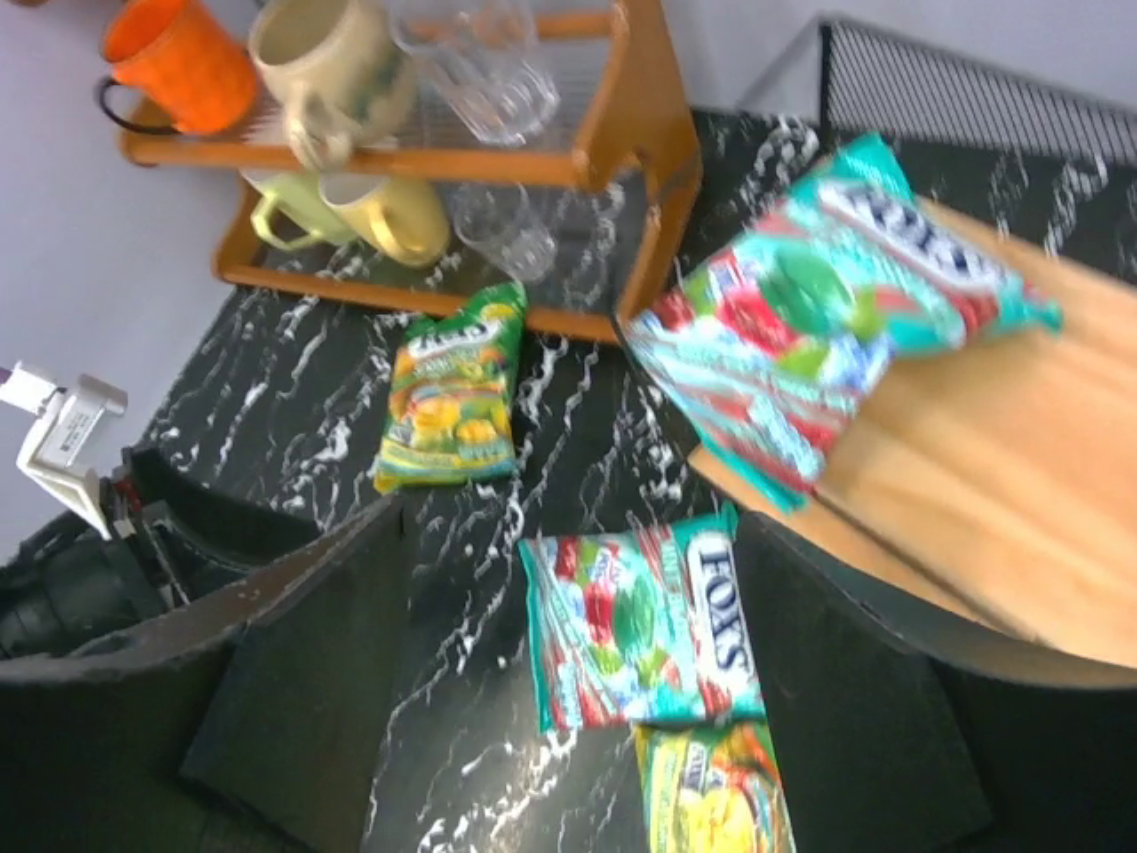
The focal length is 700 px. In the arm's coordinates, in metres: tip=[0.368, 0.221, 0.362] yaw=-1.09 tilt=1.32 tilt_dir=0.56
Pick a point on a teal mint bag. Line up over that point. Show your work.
Teal mint bag: at (636, 626)
Spot straight below the gripper: (746, 676)
Error right in the picture: about -0.064 m
Error up in the picture: about 0.031 m
Picture right, in the arm's axes = (cos(yaw), sin(yaw)) = (cos(-1.09), sin(-1.09)) = (0.462, -0.887)
Picture up, in the arm's axes = (-sin(yaw), cos(yaw)) = (0.887, 0.462)
Move = error right * picture right + error up * picture up = -0.064 * (0.462, -0.887) + 0.031 * (0.887, 0.462) = (-0.002, 0.071) m
Target = tip + move = (0.368, 0.221) + (-0.002, 0.071) = (0.366, 0.292) m
Length of the move = sqrt((-0.002)^2 + 0.071^2) = 0.071 m
Already lined up (within 0.02 m)? 0.071 >= 0.02, so no
